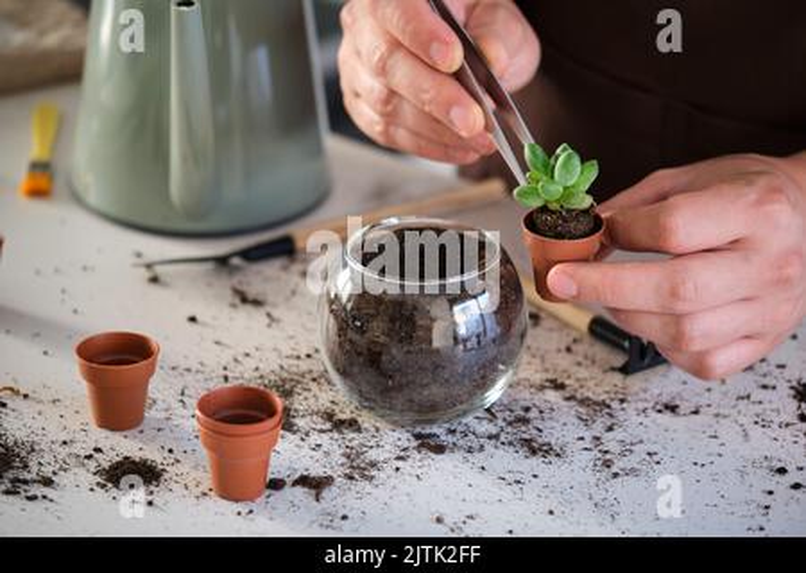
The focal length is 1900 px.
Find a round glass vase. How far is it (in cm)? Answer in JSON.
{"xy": [421, 319], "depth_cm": 83.0}
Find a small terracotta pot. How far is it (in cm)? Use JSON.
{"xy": [239, 439], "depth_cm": 80.5}
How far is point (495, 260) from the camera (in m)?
0.846
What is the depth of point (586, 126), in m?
1.087
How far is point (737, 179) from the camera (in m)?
0.870
